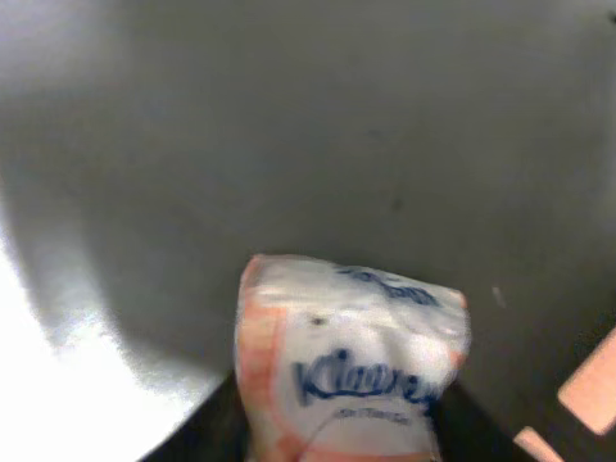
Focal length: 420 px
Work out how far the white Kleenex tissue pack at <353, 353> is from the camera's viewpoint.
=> 6.9 cm
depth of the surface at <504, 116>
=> 8.7 cm
